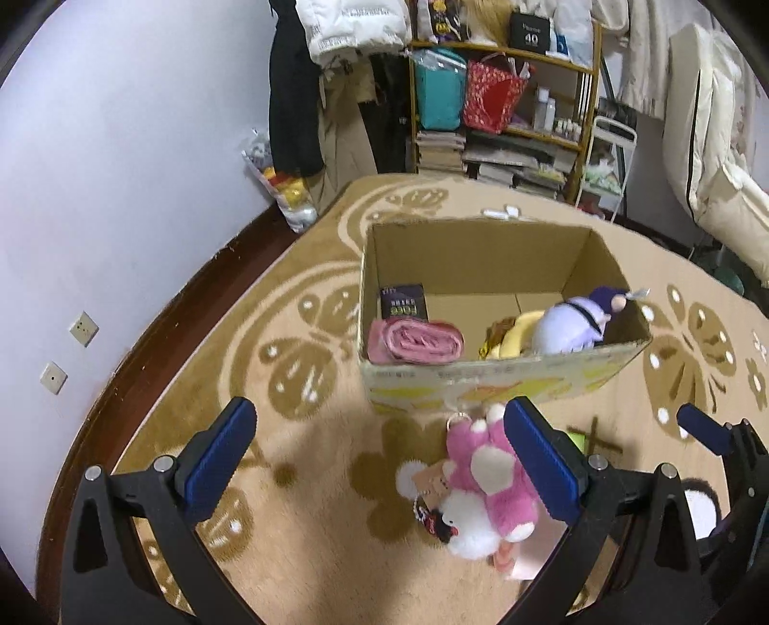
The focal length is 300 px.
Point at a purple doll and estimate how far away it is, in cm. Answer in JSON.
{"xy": [576, 322], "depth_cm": 18.8}
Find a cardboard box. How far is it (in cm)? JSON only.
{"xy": [504, 380], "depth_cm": 20.3}
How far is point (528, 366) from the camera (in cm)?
18.4
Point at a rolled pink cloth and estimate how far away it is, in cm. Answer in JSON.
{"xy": [413, 339], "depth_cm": 16.8}
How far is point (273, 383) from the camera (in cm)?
30.4
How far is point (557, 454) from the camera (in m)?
0.068
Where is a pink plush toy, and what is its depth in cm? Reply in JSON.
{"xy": [485, 476], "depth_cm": 17.6}
